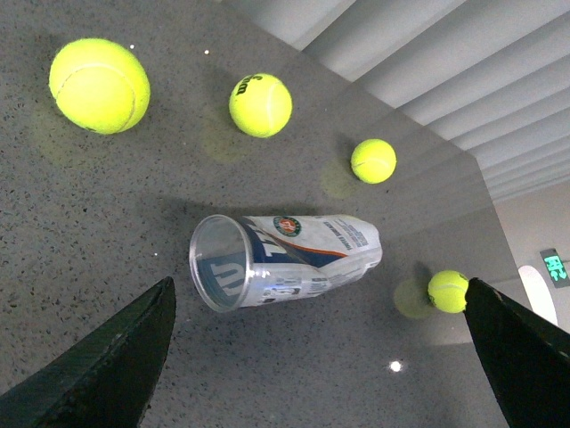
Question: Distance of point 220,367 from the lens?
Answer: Depth: 288 mm.

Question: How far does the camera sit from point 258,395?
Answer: Somewhere near 304 mm.

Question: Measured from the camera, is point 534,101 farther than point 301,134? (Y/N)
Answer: Y.

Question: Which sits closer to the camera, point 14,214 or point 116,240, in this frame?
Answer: Point 14,214 sits closer.

